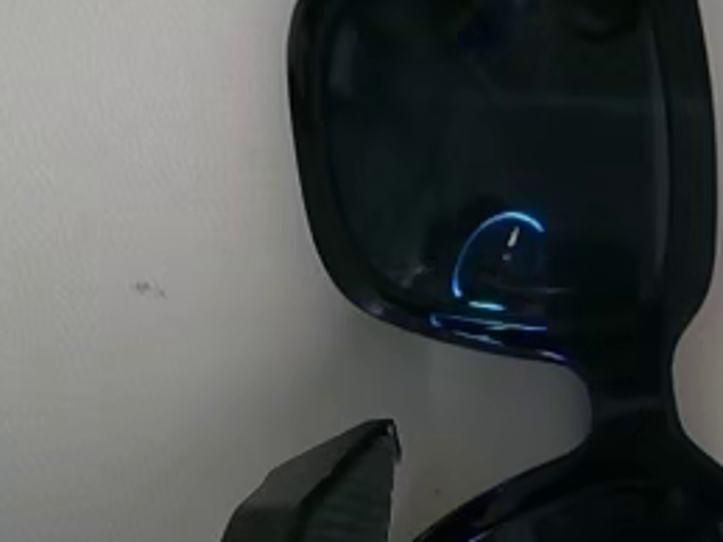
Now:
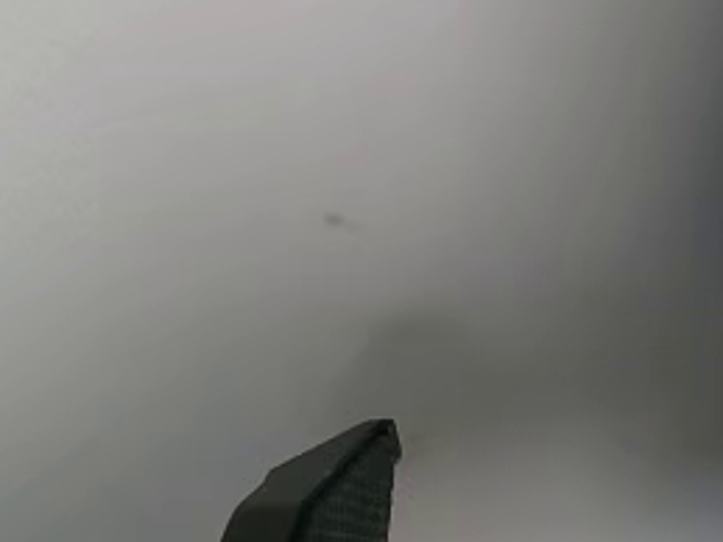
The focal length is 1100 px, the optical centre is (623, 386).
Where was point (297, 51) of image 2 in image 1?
[77, 138]
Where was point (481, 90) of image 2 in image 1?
[260, 177]
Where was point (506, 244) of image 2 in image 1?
[287, 318]
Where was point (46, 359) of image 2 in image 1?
out of view
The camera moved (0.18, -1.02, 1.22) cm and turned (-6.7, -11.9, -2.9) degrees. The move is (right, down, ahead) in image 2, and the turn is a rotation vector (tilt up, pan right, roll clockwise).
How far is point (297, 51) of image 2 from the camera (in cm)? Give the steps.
Match in image 1: (77, 138)
Lens distortion: small
Corrected for the turn = (77, 138) rotated by (6.7, 11.9, 2.9) degrees = (341, 2)
Shift in y = 2 − 51 = -49 px
Pixels from centre = 2 − 386 = -384 px
Depth = (focal length × move down − pixels from centre × move ahead) / shift = (1100 × (-1.02) − (-384) × 1.22) / (-49) = (-1122 − (-468.48)) / (-49) = -653.52 / (-49) = 13.3 cm
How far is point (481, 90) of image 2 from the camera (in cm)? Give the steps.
Match in image 1: (260, 177)
Lens distortion: small
Corrected for the turn = (260, 177) rotated by (6.7, 11.9, 2.9) degrees = (507, 40)
Shift in y = 40 − 90 = -50 px
Pixels from centre = 40 − 386 = -346 px
Depth = (focal length × move down − pixels from centre × move ahead) / shift = (1100 × (-1.02) − (-346) × 1.22) / (-50) = (-1122 − (-422.12)) / (-50) = -699.88 / (-50) = 14.0 cm
